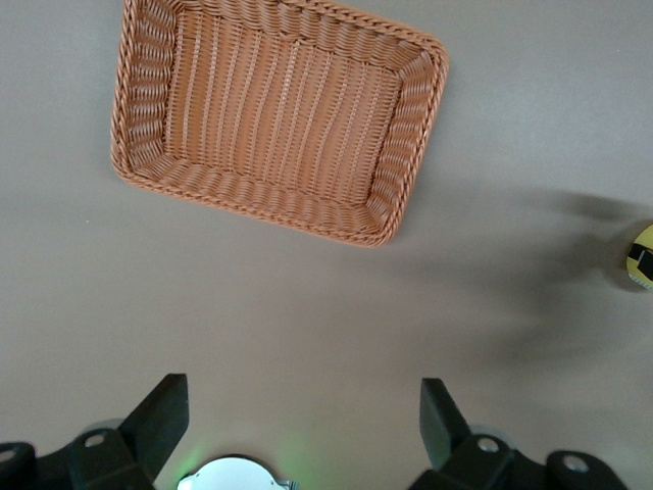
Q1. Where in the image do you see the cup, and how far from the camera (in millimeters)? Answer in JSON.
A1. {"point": null, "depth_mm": null}

